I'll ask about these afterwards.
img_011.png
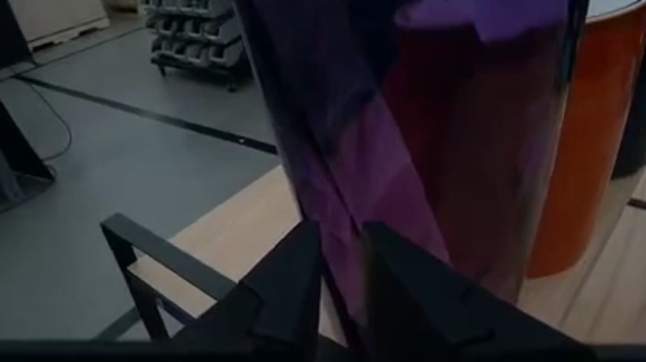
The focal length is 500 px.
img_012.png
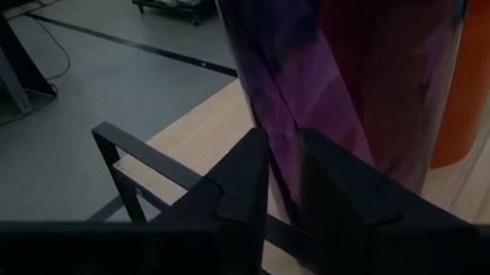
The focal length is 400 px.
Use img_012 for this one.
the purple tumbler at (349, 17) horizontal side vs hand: right
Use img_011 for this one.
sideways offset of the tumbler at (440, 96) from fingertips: right: 1.9 centimetres
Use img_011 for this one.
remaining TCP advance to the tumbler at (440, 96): 0.8 centimetres
